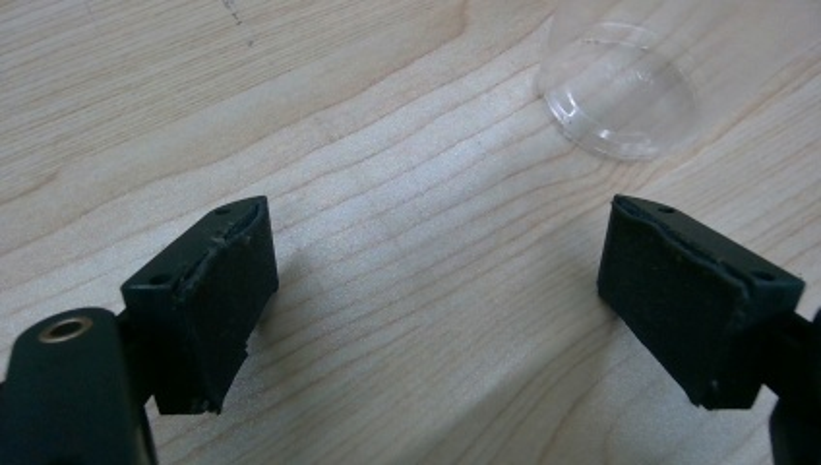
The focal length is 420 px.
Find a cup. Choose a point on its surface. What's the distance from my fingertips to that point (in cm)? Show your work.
Where the fingertips would meet: at (429, 214), depth ≈ 10.8 cm
Cup: at (622, 92), depth ≈ 12.7 cm
Forward = object depth - fingertip depth = 12.7 - 10.8 = 1.9 cm
Right of the fingertips ≈ 6.0 cm
Down from the fingertips ≈ -3.8 cm
Distance = sqrt(forward^2 + right^2 + down^2) = sqrt(1.9^2 + 6.0^2 + (-3.8)^2) = 7.4 cm
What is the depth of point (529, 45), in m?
0.13
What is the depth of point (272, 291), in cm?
9.8
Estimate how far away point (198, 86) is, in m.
0.12
